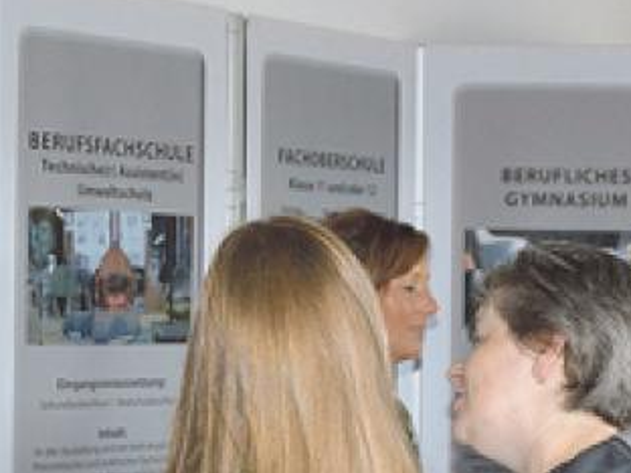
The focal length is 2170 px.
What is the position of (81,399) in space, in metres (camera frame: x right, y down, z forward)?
(-0.53, 0.37, 4.98)

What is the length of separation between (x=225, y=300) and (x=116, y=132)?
125 inches

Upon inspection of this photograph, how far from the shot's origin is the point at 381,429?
188 centimetres

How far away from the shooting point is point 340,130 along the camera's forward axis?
5.74 meters

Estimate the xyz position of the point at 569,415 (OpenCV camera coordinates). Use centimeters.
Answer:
(27, 19, 232)

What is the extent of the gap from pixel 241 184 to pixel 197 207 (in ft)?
0.62

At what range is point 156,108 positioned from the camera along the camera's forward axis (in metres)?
5.16

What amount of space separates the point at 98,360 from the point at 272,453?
320 cm

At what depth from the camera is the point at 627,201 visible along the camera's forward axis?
19.9ft

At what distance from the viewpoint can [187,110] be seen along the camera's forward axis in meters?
5.25

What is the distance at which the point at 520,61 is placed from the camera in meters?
6.03

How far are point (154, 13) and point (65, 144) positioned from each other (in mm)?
444

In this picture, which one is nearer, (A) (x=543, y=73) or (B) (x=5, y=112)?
(B) (x=5, y=112)

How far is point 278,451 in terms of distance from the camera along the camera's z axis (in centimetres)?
185

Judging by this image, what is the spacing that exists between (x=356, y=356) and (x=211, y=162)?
3446 mm

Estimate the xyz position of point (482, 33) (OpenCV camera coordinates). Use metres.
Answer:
(0.53, -0.64, 6.90)

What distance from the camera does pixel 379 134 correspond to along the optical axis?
5.89 metres

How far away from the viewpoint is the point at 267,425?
186 centimetres

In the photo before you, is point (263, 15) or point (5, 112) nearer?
point (5, 112)

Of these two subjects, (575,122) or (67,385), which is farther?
(575,122)

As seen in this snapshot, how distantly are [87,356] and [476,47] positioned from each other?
5.35ft
